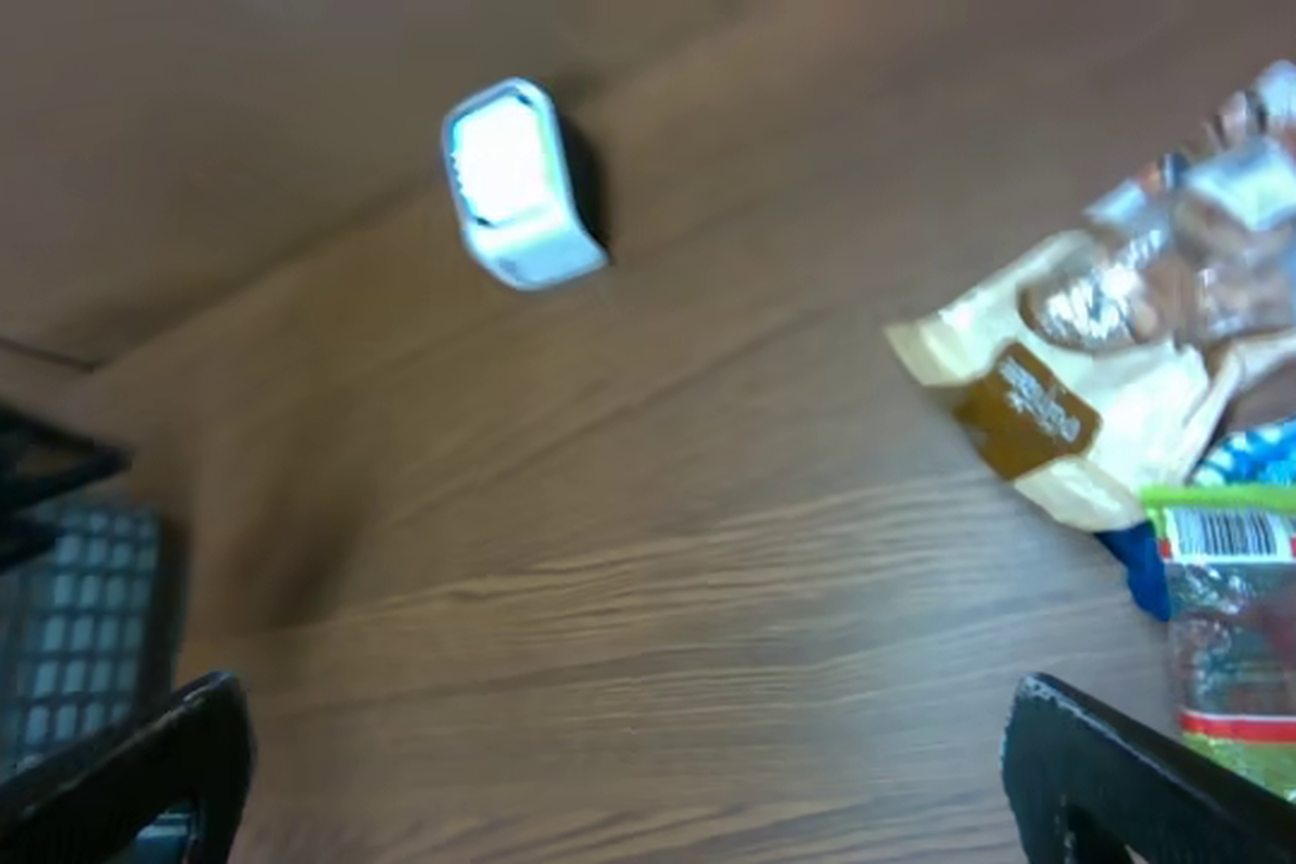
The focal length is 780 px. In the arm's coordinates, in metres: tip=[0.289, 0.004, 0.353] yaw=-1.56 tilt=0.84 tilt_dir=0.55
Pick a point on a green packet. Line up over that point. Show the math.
Green packet: pixel (1280, 553)
Going straight down, the gripper lands at: (977, 657)
Offset right in the picture ~ 0.121 m
Offset up in the picture ~ 0.043 m
Picture right, in the arm's axes = (cos(yaw), sin(yaw)) = (cos(-1.56), sin(-1.56)) = (0.011, -1.000)
Picture up, in the arm's axes = (-sin(yaw), cos(yaw)) = (1.000, 0.011)
Move = offset right * picture right + offset up * picture up = 0.121 * (0.011, -1.000) + 0.043 * (1.000, 0.011) = (0.044, -0.121) m
Target = tip + move = (0.289, 0.004) + (0.044, -0.121) = (0.333, -0.117) m
Length of the move = sqrt(0.044**2 + (-0.121)**2) = 0.129 m
Lined up before the move (within 0.02 m)? 0.129 >= 0.02, so no
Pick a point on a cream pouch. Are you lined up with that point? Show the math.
Cream pouch: pixel (1215, 279)
Going straight down, the gripper lands at: (977, 657)
Offset right in the picture ~ 0.123 m
Offset up in the picture ~ 0.168 m
Picture right, in the arm's axes = (cos(yaw), sin(yaw)) = (cos(-1.56), sin(-1.56)) = (0.011, -1.000)
Picture up, in the arm's axes = (-sin(yaw), cos(yaw)) = (1.000, 0.011)
Move = offset right * picture right + offset up * picture up = 0.123 * (0.011, -1.000) + 0.168 * (1.000, 0.011) = (0.169, -0.121) m
Target = tip + move = (0.289, 0.004) + (0.169, -0.121) = (0.458, -0.117) m
Length of the move = sqrt(0.169**2 + (-0.121)**2) = 0.208 m
Lined up (within 0.02 m)? 0.208 >= 0.02, so no
